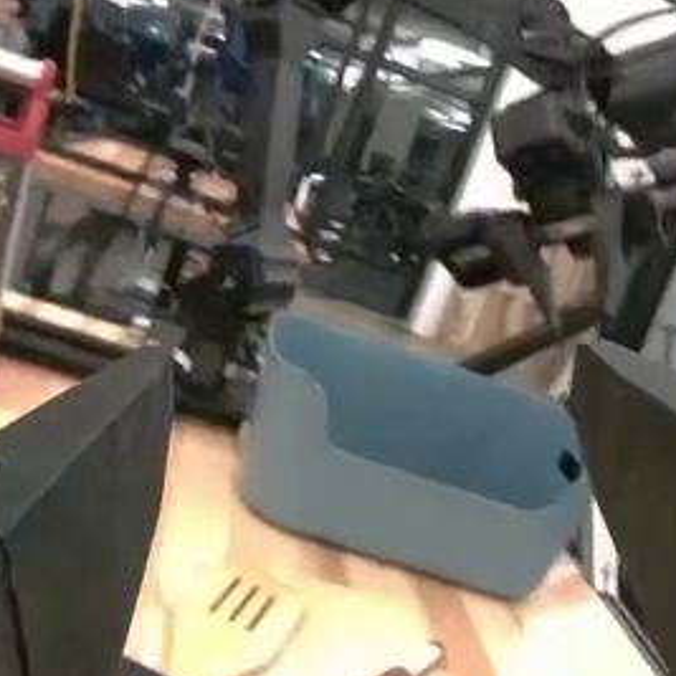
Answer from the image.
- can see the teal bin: Yes.
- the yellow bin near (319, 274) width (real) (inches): Yellow bin not found.
